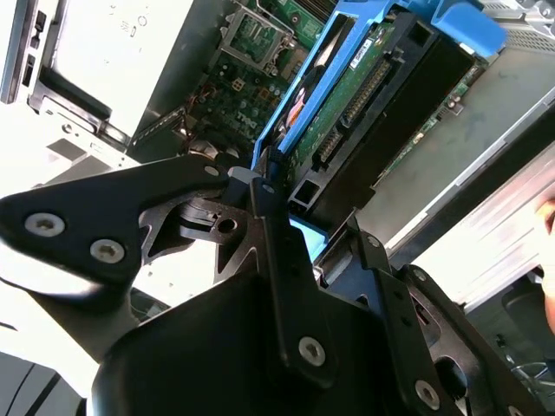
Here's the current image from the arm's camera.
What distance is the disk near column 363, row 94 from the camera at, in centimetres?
About 11 centimetres.
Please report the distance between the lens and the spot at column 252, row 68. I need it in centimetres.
About 38 centimetres.
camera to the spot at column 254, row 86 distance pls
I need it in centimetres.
About 39 centimetres.
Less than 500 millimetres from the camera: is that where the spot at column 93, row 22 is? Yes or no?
Yes.
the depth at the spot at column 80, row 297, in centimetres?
About 6 centimetres.
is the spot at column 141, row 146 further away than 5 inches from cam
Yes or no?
Yes.
